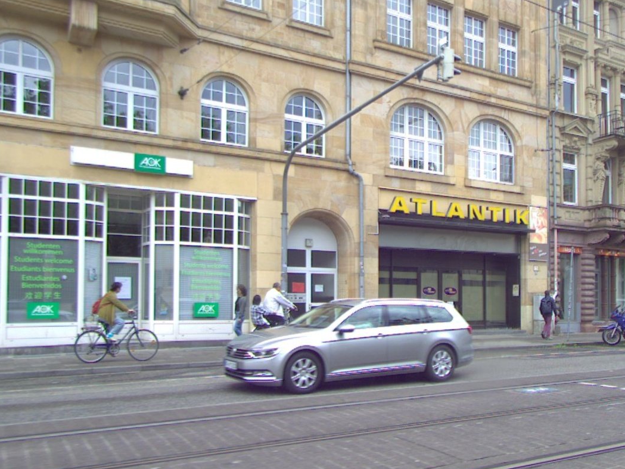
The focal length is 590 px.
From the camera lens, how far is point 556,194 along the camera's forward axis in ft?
77.1

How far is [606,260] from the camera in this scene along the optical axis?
2523cm

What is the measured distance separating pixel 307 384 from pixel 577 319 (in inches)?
728

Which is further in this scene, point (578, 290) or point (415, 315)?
point (578, 290)

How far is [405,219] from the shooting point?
19924 mm

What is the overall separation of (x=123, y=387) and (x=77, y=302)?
6.04m

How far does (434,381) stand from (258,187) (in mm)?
9570

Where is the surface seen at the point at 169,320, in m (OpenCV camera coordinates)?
(-3.82, 2.23, 15.76)

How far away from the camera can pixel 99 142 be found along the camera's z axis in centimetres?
1533

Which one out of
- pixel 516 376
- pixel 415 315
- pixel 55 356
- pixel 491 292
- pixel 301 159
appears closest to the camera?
pixel 516 376

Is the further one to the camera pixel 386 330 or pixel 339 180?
pixel 339 180

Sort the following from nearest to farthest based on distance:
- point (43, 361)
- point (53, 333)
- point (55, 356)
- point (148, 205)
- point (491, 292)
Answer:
point (43, 361), point (55, 356), point (53, 333), point (148, 205), point (491, 292)

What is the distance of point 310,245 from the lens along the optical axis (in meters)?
18.9

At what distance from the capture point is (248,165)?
56.5ft

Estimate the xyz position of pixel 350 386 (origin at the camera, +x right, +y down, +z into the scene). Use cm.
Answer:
(61, 236, 933)

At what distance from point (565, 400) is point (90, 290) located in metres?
11.8

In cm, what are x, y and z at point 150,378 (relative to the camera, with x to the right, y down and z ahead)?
(-289, 248, 1047)

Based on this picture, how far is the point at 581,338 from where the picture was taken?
64.2ft

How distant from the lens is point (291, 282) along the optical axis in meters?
18.5

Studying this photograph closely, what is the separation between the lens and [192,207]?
1629cm

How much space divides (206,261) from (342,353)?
8.00 metres

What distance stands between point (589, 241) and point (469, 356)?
1606cm

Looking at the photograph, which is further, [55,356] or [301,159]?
[301,159]
